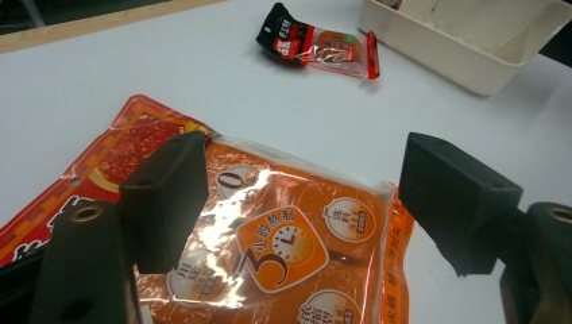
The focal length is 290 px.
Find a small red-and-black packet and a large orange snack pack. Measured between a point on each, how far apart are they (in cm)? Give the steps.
Small red-and-black packet: pixel (321, 43), depth ≈ 36.2 cm
Large orange snack pack: pixel (283, 236), depth ≈ 19.0 cm
Difference across the image ≈ 20.0 cm
Depth difference = 36.2 - 19.0 = 17.2 cm
Total distance = √(difference across the image² + depth difference²) = √(20.0² + 17.2²) = 26.4 cm
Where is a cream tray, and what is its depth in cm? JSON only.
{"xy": [472, 61], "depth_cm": 34.6}
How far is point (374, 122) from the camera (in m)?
0.313
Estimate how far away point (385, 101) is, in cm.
33.8
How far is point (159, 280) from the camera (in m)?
0.165
